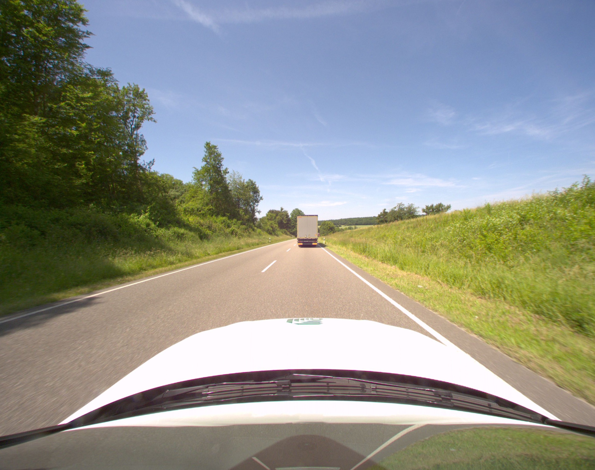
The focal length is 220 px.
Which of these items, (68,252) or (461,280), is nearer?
(461,280)

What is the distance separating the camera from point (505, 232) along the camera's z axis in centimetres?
866

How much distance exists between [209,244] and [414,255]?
2026cm

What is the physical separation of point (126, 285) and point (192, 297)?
2.99m

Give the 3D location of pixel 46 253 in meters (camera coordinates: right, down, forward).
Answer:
(-9.75, 0.76, 8.52)

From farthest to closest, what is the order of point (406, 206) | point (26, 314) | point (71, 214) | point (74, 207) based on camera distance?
point (406, 206) → point (74, 207) → point (71, 214) → point (26, 314)

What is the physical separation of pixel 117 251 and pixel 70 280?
6509mm

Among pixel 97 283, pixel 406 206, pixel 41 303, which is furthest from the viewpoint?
pixel 406 206

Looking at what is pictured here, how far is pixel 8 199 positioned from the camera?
1402 cm

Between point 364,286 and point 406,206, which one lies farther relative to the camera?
point 406,206

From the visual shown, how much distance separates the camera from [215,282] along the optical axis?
289 inches

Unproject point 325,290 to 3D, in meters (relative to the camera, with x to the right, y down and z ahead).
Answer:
(0.65, 1.53, 6.08)

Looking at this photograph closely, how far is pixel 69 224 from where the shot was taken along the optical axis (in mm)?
13188

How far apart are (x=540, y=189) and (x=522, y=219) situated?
6976 millimetres

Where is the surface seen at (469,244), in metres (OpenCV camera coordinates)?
(7.27, 0.44, 9.65)

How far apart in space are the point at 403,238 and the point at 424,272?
1017 centimetres

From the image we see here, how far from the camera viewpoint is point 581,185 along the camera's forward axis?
408 inches

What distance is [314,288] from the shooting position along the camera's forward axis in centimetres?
641

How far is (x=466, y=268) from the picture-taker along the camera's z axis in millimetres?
6174

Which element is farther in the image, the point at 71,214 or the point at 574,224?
the point at 71,214

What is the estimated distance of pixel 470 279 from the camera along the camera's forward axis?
5919 mm

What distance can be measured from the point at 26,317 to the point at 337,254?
15.4m

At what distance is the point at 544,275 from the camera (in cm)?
433
